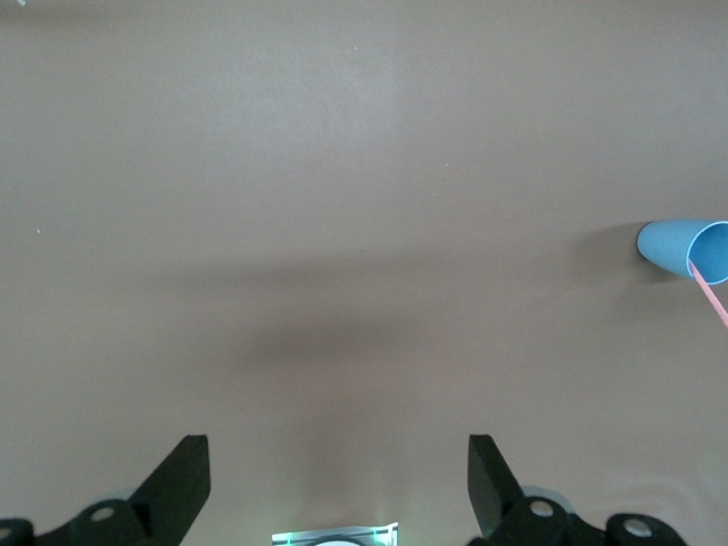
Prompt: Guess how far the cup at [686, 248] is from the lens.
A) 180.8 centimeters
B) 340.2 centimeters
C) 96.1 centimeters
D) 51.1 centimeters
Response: D) 51.1 centimeters

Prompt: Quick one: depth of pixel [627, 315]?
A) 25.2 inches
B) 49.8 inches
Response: A) 25.2 inches

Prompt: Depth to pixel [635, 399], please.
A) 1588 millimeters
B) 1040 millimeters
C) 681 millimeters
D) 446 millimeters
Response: C) 681 millimeters

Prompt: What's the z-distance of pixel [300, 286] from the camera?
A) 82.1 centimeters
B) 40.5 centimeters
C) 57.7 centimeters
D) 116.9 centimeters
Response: C) 57.7 centimeters

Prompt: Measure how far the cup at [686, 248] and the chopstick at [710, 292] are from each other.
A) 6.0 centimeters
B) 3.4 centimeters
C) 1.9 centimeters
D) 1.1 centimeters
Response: A) 6.0 centimeters

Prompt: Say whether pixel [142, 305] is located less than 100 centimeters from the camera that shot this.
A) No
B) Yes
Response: B) Yes

